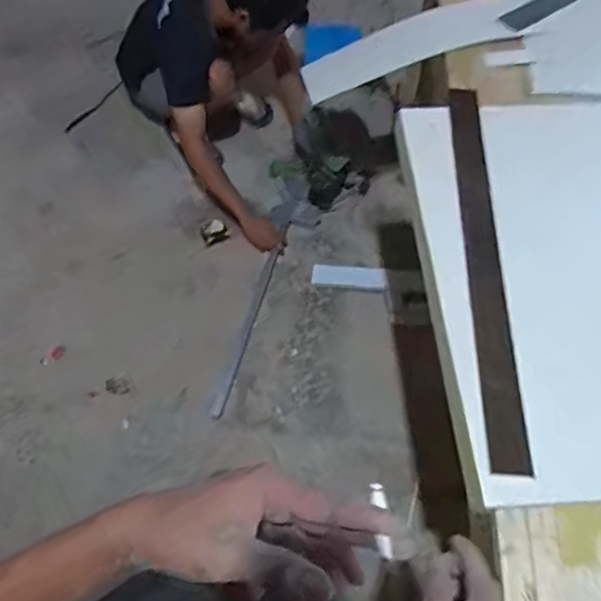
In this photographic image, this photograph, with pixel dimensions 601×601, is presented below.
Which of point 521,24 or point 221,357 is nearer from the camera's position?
point 521,24

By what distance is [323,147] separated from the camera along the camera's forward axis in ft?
5.856

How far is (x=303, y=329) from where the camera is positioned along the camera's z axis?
1.642 meters

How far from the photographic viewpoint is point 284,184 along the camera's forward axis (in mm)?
1862

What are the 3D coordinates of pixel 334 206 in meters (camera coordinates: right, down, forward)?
(0.107, -0.297, 1.812)

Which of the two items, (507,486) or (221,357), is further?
(221,357)

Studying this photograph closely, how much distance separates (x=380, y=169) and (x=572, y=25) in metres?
0.738

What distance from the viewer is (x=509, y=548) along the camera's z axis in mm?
703

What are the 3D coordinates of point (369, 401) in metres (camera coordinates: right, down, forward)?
(0.176, 0.259, 1.533)

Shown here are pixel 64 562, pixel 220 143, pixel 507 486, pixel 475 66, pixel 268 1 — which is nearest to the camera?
pixel 64 562

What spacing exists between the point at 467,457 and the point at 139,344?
3.472ft

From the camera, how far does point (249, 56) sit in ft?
5.148

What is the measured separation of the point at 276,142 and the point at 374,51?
2.777 ft

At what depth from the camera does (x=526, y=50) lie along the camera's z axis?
3.603ft

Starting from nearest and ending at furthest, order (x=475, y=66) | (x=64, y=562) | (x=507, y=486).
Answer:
(x=64, y=562) < (x=507, y=486) < (x=475, y=66)

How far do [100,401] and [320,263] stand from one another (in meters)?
0.725

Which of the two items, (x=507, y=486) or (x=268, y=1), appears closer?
(x=507, y=486)

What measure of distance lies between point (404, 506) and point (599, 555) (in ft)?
2.452

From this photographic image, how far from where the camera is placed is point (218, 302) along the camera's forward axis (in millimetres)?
1705

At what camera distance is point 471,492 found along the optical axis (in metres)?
0.754

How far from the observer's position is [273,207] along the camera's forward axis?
5.969 ft

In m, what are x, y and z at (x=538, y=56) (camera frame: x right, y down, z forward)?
(0.460, -0.474, 1.096)

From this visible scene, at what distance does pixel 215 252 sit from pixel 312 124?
49.6 cm
